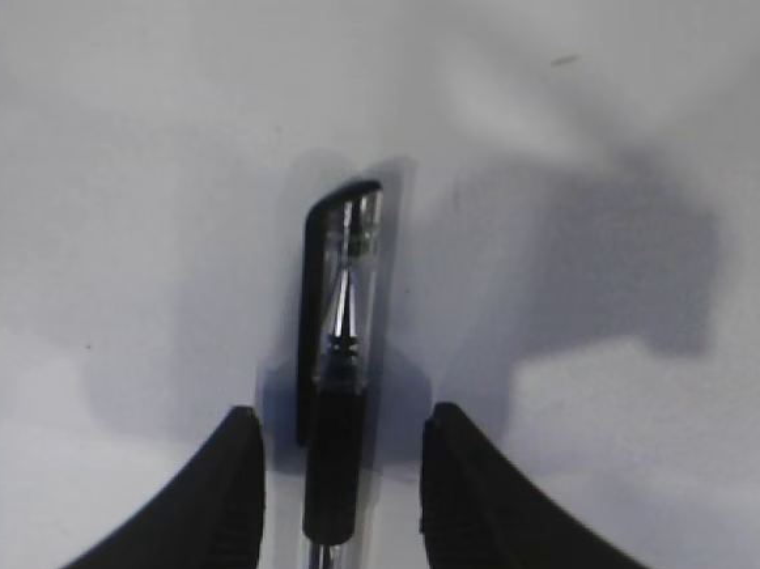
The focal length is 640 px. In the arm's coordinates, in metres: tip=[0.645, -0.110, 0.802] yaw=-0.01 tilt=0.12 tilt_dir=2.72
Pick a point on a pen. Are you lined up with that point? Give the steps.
Pen: at (338, 394)
Where the gripper would land: (337, 423)
Error right in the picture ≈ 0.000 m
Error up in the picture ≈ 0.007 m
Picture right, in the arm's axes = (cos(yaw), sin(yaw)) = (cos(-0.01), sin(-0.01)) = (1.000, -0.010)
Picture up, in the arm's axes = (-sin(yaw), cos(yaw)) = (0.010, 1.000)
Move = error right × picture right + error up × picture up = 0.000 × (1.000, -0.010) + 0.007 × (0.010, 1.000) = (0.000, 0.007) m
Target = tip + move = (0.645, -0.110) + (0.000, 0.007) = (0.645, -0.103) m
Length of the move = √(0.000² + 0.007²) = 0.007 m
Lined up (within 0.02 m)? 0.007 < 0.02, so yes
